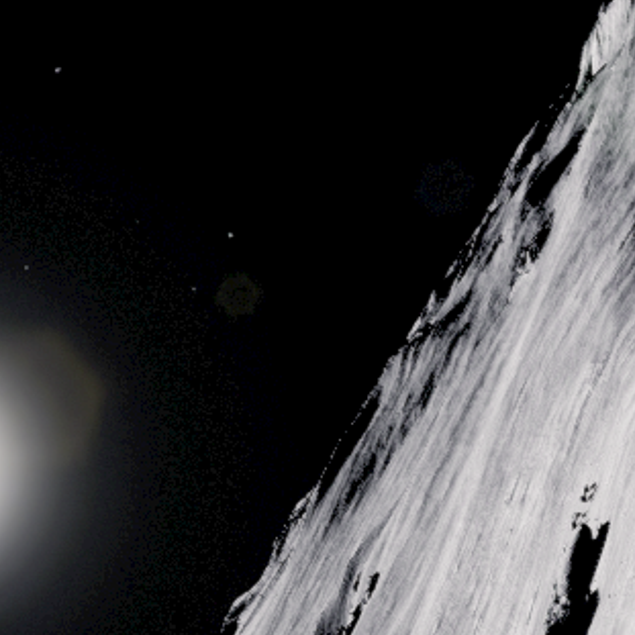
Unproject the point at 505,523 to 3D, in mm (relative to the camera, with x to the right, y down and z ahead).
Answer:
(9288, 9801, 33021)

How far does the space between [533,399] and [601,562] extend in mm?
28312

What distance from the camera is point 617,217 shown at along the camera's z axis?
5341cm

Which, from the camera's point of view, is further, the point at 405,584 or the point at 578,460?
the point at 405,584

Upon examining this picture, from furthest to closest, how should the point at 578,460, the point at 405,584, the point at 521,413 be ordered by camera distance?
1. the point at 405,584
2. the point at 521,413
3. the point at 578,460

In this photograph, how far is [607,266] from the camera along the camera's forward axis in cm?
4065

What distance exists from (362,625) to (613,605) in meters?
78.2

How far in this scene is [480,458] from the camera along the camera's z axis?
57114mm

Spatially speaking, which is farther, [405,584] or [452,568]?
[405,584]

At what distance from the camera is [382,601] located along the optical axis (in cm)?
7784

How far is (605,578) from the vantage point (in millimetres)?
11764

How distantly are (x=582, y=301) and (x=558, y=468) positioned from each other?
1907cm

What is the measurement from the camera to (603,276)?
129ft

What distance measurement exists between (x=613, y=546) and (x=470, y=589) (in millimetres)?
25445

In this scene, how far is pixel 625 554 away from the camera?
1056 centimetres

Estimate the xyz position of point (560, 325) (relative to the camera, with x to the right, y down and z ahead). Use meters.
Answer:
(17.03, 0.28, 45.39)

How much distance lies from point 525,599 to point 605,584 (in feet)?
44.3

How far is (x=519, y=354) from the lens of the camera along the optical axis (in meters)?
70.1

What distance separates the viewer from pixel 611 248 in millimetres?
44706

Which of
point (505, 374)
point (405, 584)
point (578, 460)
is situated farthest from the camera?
point (505, 374)

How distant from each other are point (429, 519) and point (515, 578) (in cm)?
5483

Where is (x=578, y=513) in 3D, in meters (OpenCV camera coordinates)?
(7.20, 5.20, 18.39)

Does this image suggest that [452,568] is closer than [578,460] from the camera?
No
